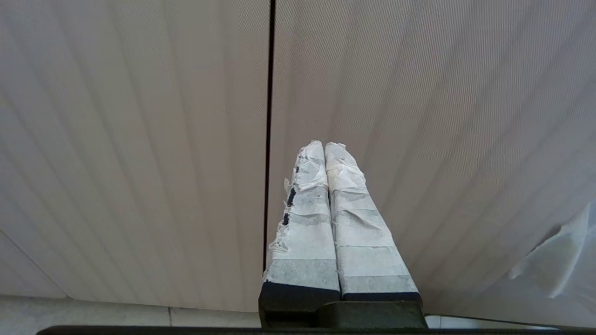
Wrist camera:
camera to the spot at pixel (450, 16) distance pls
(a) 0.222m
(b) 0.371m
(b)

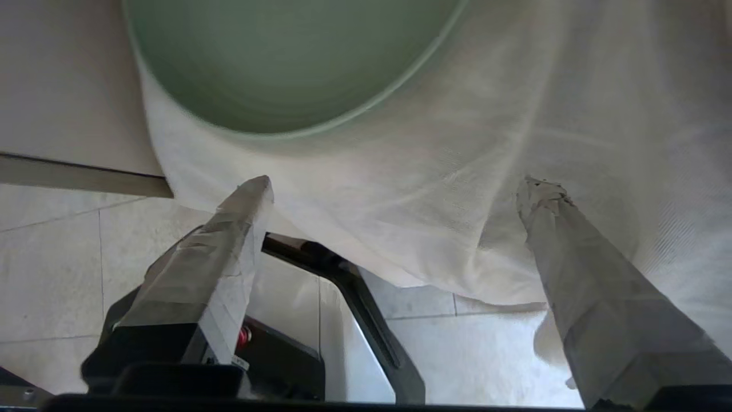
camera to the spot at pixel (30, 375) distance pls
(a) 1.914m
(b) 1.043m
(b)

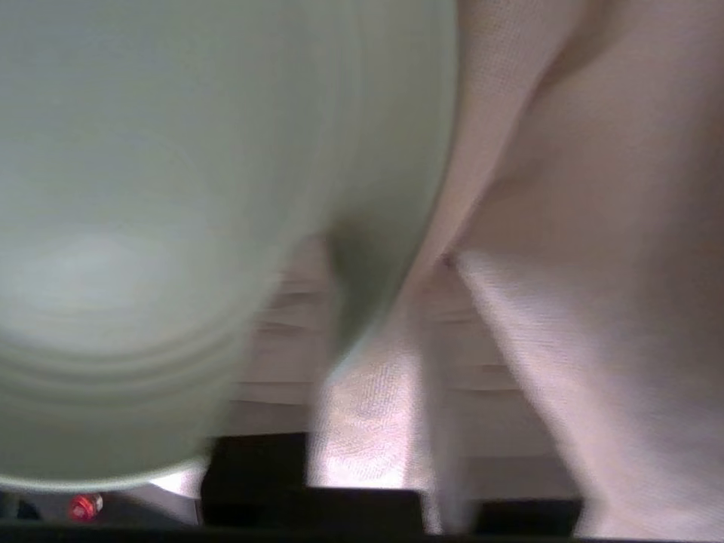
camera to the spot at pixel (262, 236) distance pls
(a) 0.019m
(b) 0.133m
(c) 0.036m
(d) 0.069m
(b)

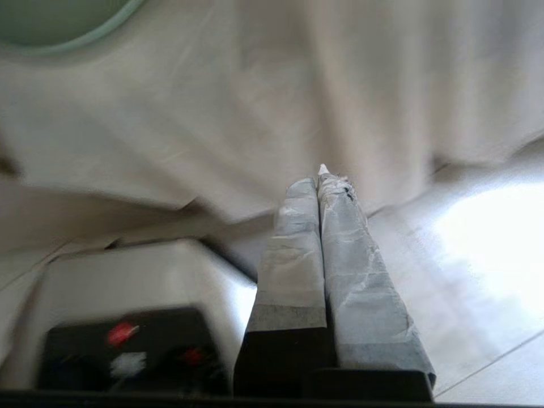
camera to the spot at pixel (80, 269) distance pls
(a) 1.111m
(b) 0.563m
(b)

